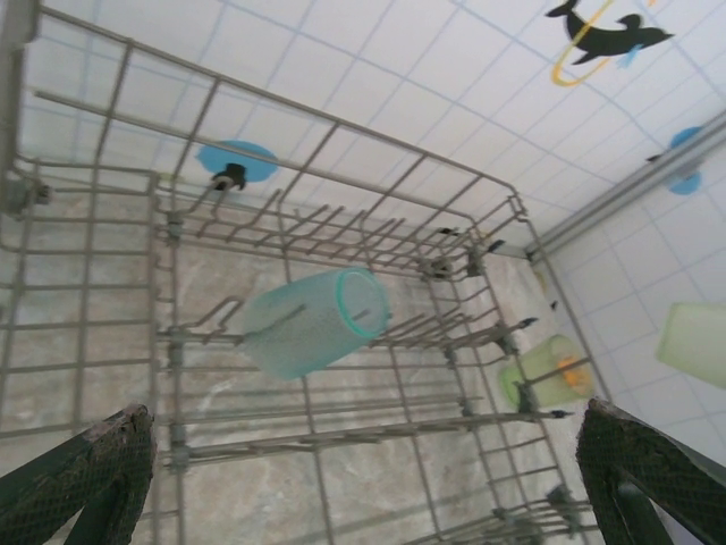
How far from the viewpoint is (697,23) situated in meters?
0.494

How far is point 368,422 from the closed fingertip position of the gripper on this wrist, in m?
0.370

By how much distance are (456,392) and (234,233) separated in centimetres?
32.1

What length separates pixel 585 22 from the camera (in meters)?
0.454

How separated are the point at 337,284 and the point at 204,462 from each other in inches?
6.76

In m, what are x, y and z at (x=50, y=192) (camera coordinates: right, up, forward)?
(-0.248, 0.065, 0.350)

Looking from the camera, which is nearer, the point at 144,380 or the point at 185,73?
the point at 144,380

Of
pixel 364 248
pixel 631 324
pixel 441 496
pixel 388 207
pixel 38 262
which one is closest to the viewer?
pixel 38 262

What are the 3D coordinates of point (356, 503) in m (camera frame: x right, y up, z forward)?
(-0.004, -0.205, 0.397)

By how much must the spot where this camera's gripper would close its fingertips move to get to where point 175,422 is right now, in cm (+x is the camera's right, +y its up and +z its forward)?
(-13.4, -7.2, 21.9)

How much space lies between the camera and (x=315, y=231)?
1.640 feet

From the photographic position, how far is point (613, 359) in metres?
0.780

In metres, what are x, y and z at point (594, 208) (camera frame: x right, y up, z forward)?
(0.421, 0.120, 0.798)

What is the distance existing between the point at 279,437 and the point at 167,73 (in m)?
0.323

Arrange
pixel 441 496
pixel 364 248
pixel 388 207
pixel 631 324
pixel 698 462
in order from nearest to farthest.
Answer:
1. pixel 698 462
2. pixel 441 496
3. pixel 364 248
4. pixel 388 207
5. pixel 631 324

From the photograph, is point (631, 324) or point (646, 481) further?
point (631, 324)

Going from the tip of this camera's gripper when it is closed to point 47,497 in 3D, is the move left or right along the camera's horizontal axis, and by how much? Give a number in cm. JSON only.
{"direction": "left", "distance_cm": 4.8}

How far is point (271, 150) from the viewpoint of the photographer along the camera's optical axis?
0.494m

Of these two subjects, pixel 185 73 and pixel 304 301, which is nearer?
pixel 304 301

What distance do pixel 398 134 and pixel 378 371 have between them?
27.6 cm

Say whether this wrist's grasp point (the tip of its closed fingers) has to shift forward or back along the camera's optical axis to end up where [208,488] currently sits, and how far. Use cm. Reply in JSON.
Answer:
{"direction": "forward", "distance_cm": 23.9}

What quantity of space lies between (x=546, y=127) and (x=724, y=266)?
14.36 inches

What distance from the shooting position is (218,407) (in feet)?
1.217

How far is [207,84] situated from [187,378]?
262mm

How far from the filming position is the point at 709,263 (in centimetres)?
68.1

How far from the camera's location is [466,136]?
56.2cm

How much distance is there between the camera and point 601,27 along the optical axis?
18.30 inches
